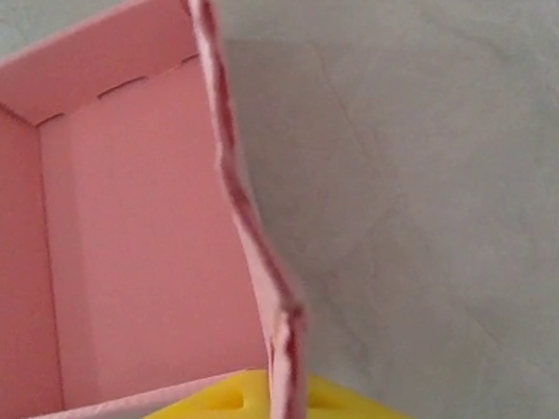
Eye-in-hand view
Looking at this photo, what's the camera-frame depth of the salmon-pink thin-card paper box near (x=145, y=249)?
0.239 m
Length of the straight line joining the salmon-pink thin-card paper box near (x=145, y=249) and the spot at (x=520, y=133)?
0.154 m
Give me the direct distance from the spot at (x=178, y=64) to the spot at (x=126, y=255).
0.087 m
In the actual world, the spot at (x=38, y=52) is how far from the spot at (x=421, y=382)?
0.195 m
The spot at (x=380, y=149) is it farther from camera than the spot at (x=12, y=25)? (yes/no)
no
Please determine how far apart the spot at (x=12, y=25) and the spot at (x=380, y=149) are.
0.210 m
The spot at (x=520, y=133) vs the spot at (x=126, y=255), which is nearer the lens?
the spot at (x=520, y=133)
